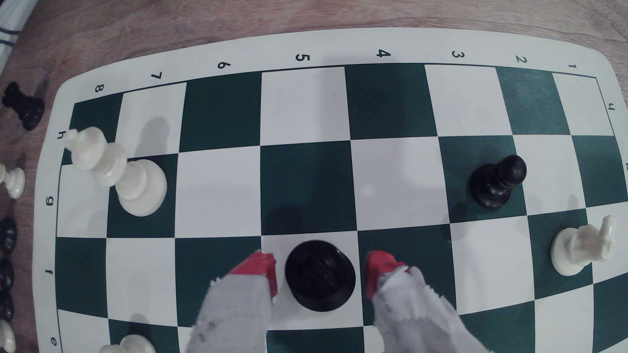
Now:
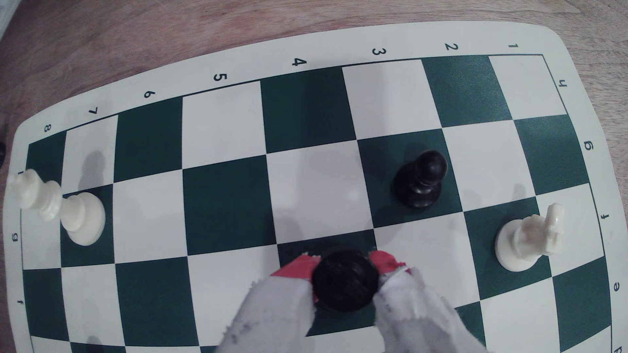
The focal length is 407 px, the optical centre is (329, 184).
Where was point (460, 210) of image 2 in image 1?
[525, 213]
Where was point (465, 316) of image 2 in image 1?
[520, 314]
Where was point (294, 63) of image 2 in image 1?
[379, 54]
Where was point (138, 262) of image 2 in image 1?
[203, 238]
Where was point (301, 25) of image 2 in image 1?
[384, 18]
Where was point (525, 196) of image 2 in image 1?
[577, 207]
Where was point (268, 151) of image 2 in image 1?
[352, 137]
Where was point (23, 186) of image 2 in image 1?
[84, 145]
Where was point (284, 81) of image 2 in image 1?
[368, 70]
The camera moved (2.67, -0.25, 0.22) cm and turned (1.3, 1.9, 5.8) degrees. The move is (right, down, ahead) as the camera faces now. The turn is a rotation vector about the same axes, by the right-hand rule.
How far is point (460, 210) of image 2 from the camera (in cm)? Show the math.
In image 1: (525, 213)
Lens distortion: too large to triangulate
Estimated depth: about 15.4 cm
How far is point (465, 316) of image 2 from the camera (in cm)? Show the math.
In image 1: (520, 314)
Lens distortion: too large to triangulate
Estimated depth: about 14.0 cm
